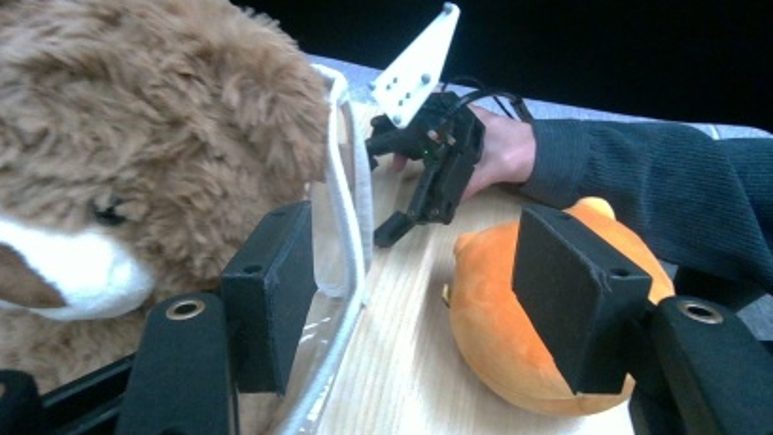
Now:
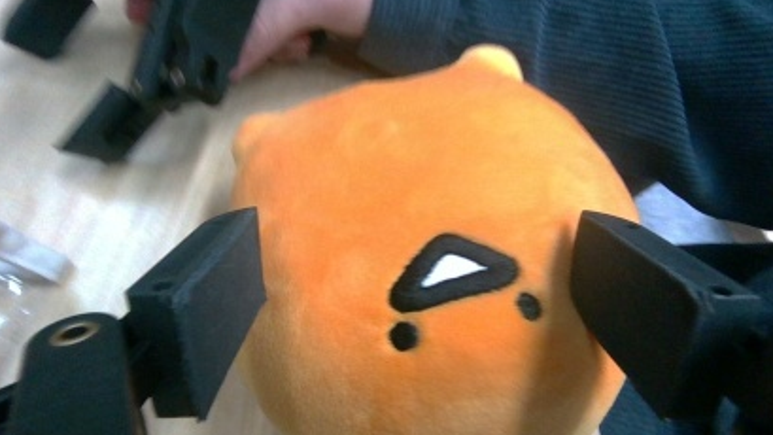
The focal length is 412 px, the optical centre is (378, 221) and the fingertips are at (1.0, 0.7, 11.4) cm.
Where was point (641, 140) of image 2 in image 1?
[729, 254]
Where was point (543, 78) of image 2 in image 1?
[649, 208]
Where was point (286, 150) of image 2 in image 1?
[486, 249]
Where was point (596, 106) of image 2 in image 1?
[691, 228]
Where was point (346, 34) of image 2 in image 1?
[516, 182]
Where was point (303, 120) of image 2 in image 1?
[494, 234]
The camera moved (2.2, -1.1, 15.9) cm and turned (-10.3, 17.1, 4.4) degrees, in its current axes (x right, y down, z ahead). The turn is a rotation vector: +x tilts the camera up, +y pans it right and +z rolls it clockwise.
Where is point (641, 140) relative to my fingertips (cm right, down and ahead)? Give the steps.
In image 1: (729, 254)
Lens distortion: small
Corrected for the turn = (729, 254) rotated by (10.3, -17.1, -4.4) degrees = (556, 162)
Shift in x = 556 - 641 = -85 px
Pixels from centre = 556 - 378 = 178 px
Depth = (focal length · move right - pixels from centre · move ahead) / shift = (412 · 2.2 - 178 · 15.9) / (-85) = (906.4 - 2830.2) / (-85) = -1923.8 / (-85) = 22.6 cm
Right of the camera ≈ 14.6 cm
Down from the camera ≈ -4.5 cm
Offset = (right, down, depth) - fingertips = (14.6, -4.5, 22.6) - (1.0, 0.7, 11.4) = (13.6, -5.2, 11.2) cm
Would closing now pinch that exact spot? no
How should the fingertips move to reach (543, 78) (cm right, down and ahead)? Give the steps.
In image 1: (649, 208)
Lens distortion: small
Corrected for the turn = (649, 208) rotated by (10.3, -17.1, -4.4) degrees = (498, 125)
Shift in y = 125 - 78 = 47 px
Pixels from centre = 125 - 221 = -96 px
Depth = (focal length · move down - pixels from centre · move ahead) / shift = (412 · (-1.1) - (-96) · 15.9) / 47 = (-453.2 - (-1526.4)) / 47 = 1073.2 / 47 = 22.8 cm
Right of the camera = (x - centre x) · depth / focal length = (543 - 378) · 22.8 / 412 = 9.1 cm
Down from the camera = (y - centre y) · depth / focal length = (78 - 221) · 22.8 / 412 = -7.9 cm
Offset = (right, down, depth) - fingertips = (9.1, -7.9, 22.8) - (1.0, 0.7, 11.4) = (8.1, -8.6, 11.4) cm
Would closing now pinch that exact spot? no
